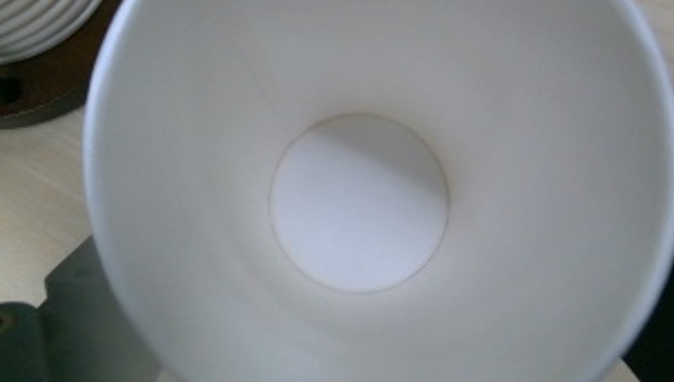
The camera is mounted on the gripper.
So how far is the spot at (655, 351) from the cup at pixel (362, 202)?
(a) 8.7cm (b) 15.5cm (c) 4.9cm
(a) 8.7cm
Guess how far the cup at pixel (362, 202) is from the lens.
(a) 22.8cm (b) 53.6cm (c) 14.9cm (d) 35.0cm
(c) 14.9cm
Tell me how far into the scene the spot at (438, 121) sits, measured from the camera.
(a) 6.6cm (b) 9.3cm (c) 13.3cm
(c) 13.3cm
The spot at (65, 155) nearer to the lens than the spot at (152, 164)?
(a) Yes (b) No
(b) No
What is the true 3D distance from the spot at (152, 164) to the spot at (592, 99)?
(a) 28.5cm (b) 14.2cm (c) 7.0cm (d) 3.5cm
(c) 7.0cm
Which is at a greater distance from the camera, the spot at (1, 137) or the spot at (592, 99)?
(a) the spot at (1, 137) (b) the spot at (592, 99)
(a) the spot at (1, 137)
What's the depth to the spot at (655, 351)?
(a) 7.6cm (b) 5.4cm
(a) 7.6cm
Give the 3D distance separating the spot at (1, 137) and the spot at (438, 121).
(a) 13.7cm (b) 8.3cm (c) 3.1cm (d) 5.1cm
(a) 13.7cm
